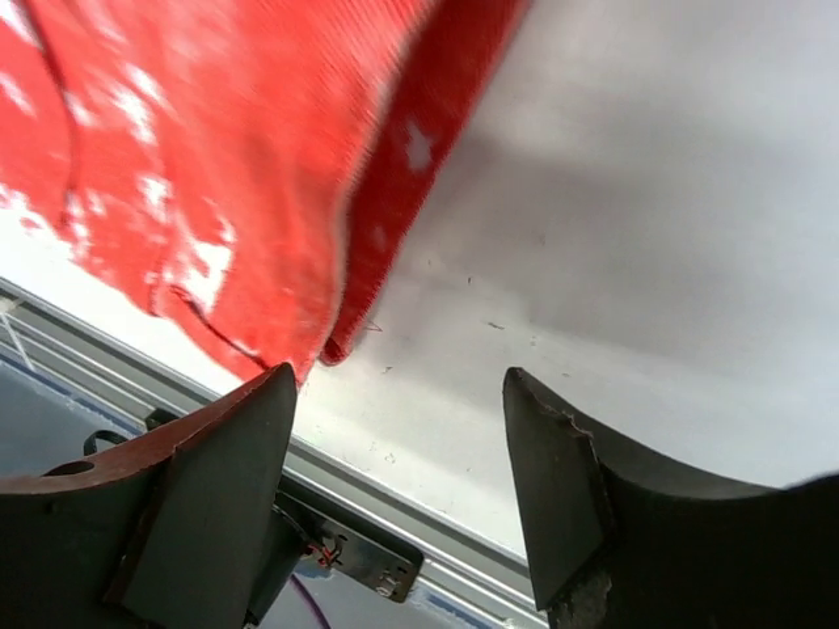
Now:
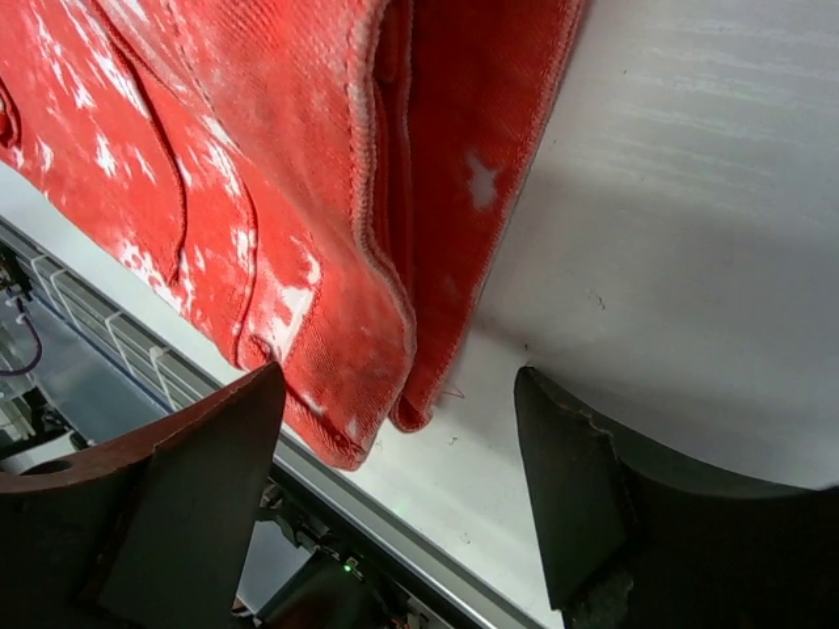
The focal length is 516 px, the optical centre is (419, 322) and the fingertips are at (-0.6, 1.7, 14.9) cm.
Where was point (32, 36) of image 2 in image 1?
out of view
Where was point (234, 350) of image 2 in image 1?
[148, 299]
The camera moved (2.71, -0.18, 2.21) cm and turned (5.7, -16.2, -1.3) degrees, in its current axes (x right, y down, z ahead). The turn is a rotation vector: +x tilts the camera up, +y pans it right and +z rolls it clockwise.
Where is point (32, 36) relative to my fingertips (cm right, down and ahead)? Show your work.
Match in image 1: out of view, so can't triangulate
Depth ≈ 20.5 cm
Right of the camera ≈ -15.6 cm
Down from the camera ≈ -11.5 cm
Offset = (right, down, depth) - fingertips = (-15.6, -11.5, 20.5) - (-0.6, 1.7, 14.9) = (-15.0, -13.2, 5.6) cm
Would the fingertips close on that exact spot? no
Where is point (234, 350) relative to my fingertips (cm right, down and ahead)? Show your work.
Match in image 1: (148, 299)
Lens distortion: small
Without the rotation = (148, 299) rotated by (-5.7, 16.2, 1.3) degrees = (314, 346)
Shift in x = 314 - 234 = 80 px
Pixels from centre = 314 - 419 = -105 px
Depth = (focal length * move right - pixels from centre * move ahead) / shift = (516 * 2.71 - (-105) * 2.21) / 80 = (1398.36 - (-232.05)) / 80 = 1630.41 / 80 = 20.4 cm
Right of the camera = (x - centre x) * depth / focal length = (234 - 419) * 20.4 / 516 = -7.3 cm
Down from the camera = (y - centre y) * depth / focal length = (350 - 322) * 20.4 / 516 = 1.1 cm
Offset = (right, down, depth) - fingertips = (-7.3, 1.1, 20.4) - (-0.6, 1.7, 14.9) = (-6.7, -0.6, 5.5) cm
Would the fingertips close on that exact spot? no
